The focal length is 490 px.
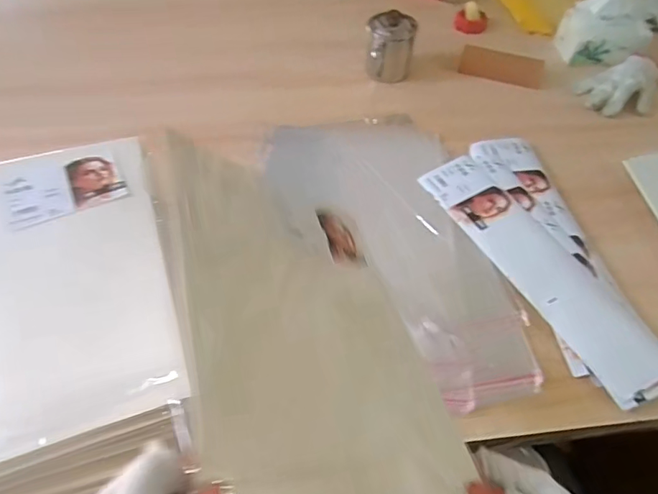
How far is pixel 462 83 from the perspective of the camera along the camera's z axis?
0.95 m

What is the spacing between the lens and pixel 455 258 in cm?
65.1

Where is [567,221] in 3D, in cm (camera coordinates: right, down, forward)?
(33.4, -3.6, 67.8)

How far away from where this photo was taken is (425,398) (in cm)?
44.0

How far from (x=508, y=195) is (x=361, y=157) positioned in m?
0.22

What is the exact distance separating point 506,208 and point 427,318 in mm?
212

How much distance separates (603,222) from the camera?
700 mm

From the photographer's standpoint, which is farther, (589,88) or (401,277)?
(589,88)

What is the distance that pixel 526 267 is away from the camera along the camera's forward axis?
0.63 metres

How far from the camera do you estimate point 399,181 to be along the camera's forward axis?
0.73 meters

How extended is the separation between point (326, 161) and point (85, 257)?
36.5 centimetres

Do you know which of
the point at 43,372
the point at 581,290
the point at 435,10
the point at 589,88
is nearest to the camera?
the point at 43,372

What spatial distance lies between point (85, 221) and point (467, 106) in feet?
2.32

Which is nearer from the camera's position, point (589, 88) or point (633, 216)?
point (633, 216)

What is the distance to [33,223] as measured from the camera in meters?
0.52

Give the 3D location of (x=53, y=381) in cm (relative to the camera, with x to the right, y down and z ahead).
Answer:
(-23.4, 11.4, 41.3)

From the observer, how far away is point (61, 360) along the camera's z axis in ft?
1.39

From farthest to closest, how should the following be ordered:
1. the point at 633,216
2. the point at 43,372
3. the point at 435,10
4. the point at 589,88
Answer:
the point at 435,10, the point at 589,88, the point at 633,216, the point at 43,372

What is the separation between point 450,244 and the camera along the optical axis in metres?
0.67

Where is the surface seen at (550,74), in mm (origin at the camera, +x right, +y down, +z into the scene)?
(415, -323, 910)

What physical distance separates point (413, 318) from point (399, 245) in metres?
0.11

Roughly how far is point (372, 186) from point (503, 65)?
0.37 meters

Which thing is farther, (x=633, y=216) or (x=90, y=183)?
(x=633, y=216)
